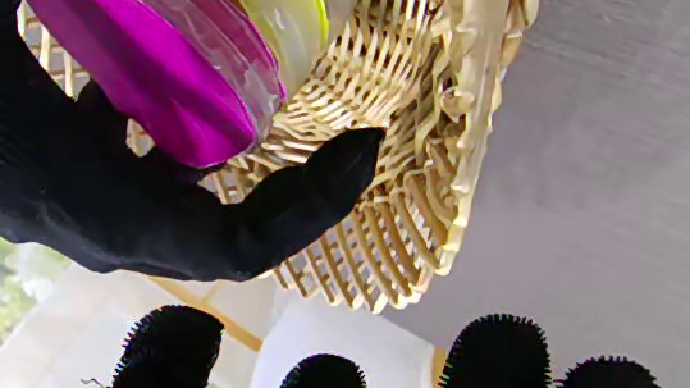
- Say which is more distant from the camera: the point at column 553, row 31 or the point at column 69, row 205.
A) the point at column 553, row 31 B) the point at column 69, row 205
- A)
- The point at column 8, row 185 is how far from the camera?
A) 16 centimetres B) 28 centimetres
- A)
- The point at column 69, row 205 to the point at column 553, row 31, how far?
A) 31 centimetres B) 15 centimetres
- B)
- Is the point at column 676, row 268 less than 10 centimetres from the camera?
A) Yes B) No
- B)
